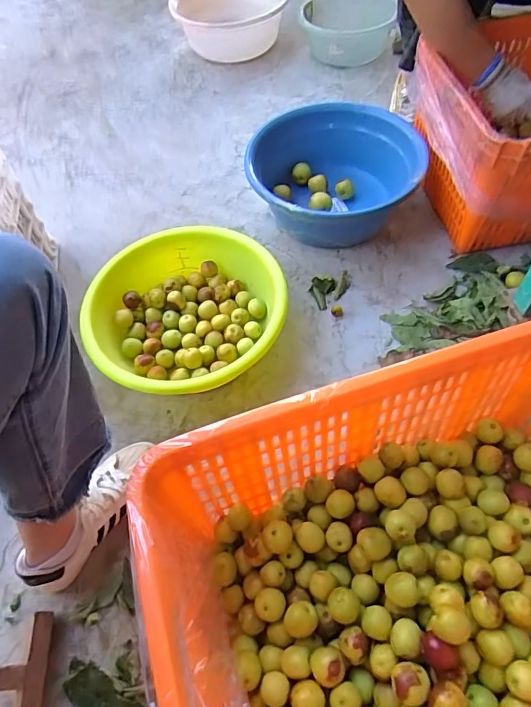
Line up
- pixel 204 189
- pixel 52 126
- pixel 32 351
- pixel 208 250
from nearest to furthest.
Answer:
pixel 32 351 < pixel 208 250 < pixel 204 189 < pixel 52 126

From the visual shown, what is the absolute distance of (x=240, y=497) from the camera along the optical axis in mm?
602

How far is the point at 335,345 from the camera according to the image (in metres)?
0.830

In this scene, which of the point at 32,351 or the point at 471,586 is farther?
the point at 471,586

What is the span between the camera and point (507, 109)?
867mm

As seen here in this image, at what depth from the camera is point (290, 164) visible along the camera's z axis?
1.050 meters

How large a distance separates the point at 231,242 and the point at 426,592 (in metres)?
0.624

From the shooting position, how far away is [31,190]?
1091mm

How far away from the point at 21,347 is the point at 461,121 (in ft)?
2.523

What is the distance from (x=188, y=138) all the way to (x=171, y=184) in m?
0.202

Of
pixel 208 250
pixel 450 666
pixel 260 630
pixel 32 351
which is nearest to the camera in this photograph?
pixel 32 351

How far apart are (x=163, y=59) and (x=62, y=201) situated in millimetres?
686

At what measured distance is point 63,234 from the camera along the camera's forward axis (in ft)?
3.311

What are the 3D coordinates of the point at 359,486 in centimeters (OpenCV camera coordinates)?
(12.3, 17.4, 60.8)

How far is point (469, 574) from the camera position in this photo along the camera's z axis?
0.515 meters

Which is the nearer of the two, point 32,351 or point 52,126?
point 32,351

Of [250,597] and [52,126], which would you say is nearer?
[250,597]

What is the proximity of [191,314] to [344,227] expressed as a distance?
0.335 meters

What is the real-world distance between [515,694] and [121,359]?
2.293 feet

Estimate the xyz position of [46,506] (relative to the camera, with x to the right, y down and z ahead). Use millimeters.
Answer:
(-256, 179, 543)

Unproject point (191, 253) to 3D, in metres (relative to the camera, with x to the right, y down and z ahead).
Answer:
(-0.141, -0.190, 0.888)

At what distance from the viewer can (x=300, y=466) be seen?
22.95 inches

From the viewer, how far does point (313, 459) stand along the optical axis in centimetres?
58.1
